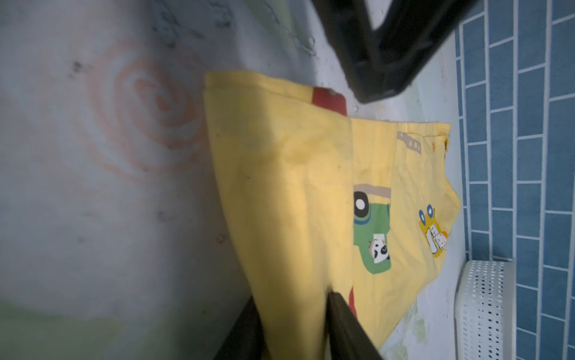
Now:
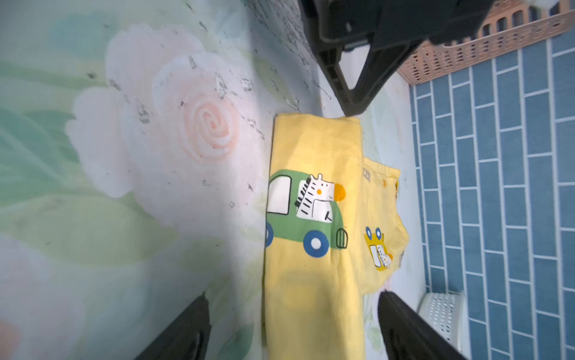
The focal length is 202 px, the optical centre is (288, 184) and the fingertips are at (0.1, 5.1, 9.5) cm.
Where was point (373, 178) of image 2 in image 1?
[423, 146]
